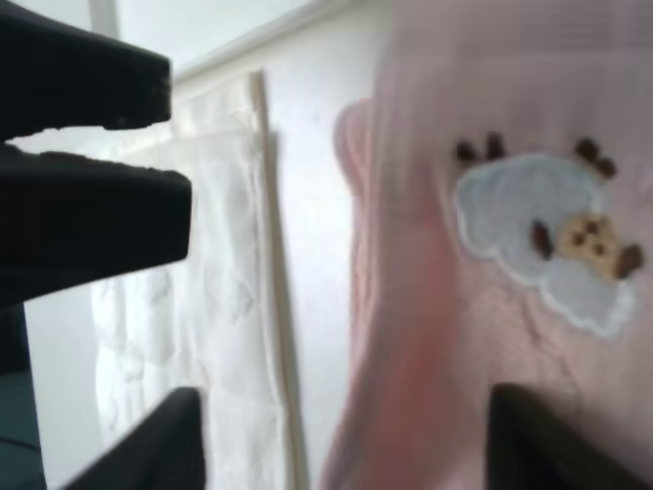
**Checking: how far is pixel column 539, row 455 from my camera right now? I need it in millimetres. Use a full sentence.**
The distance from the camera to pixel column 539, row 455 is 94 mm.

**how far away is pixel column 478, row 374 from the camera in this shot
I need it in millimetres. Use a full sentence.**
Relative to the camera, pixel column 478, row 374 sits at a depth of 121 mm.

**Estimate depth: pixel column 162, row 448. I need it in millimetres. Use a full sentence.**
From the viewpoint of this photo, pixel column 162, row 448 is 93 mm away.

**At what distance from the camera does pixel column 152, row 466 appear? I need it in millimetres. Use a full sentence.**
The camera is separated from pixel column 152, row 466 by 89 mm.

**What's the length of the vector from pixel column 162, row 448 to pixel column 152, row 466? I need it in millimetres. Use a full sentence.**
The straight-line distance between pixel column 162, row 448 and pixel column 152, row 466 is 5 mm.

**Pixel column 172, row 403 from pixel column 172, row 413, distance? I need it in millimetres. Use a full sentence.**
The actual distance between pixel column 172, row 403 and pixel column 172, row 413 is close to 5 mm.

